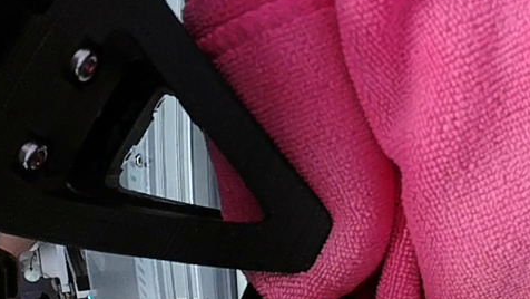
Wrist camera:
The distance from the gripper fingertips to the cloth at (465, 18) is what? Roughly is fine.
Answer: About 3 inches straight-line.
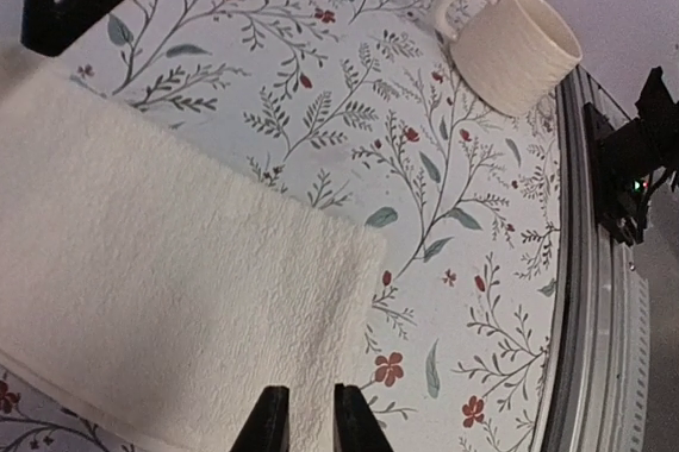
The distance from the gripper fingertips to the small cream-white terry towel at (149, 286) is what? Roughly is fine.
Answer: About 4 inches straight-line.
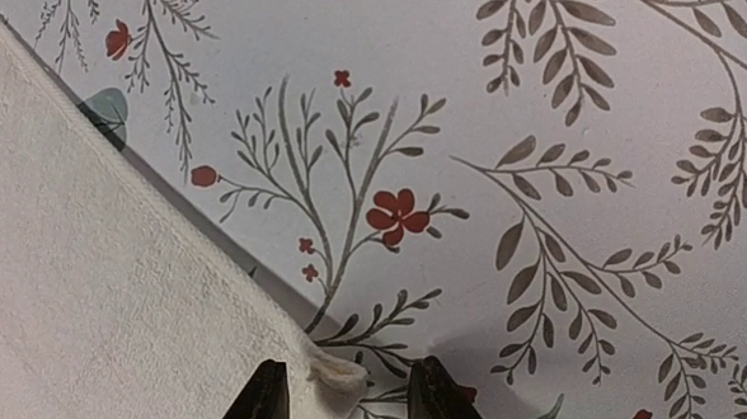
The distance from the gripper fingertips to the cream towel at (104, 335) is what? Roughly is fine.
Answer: About 4 inches straight-line.
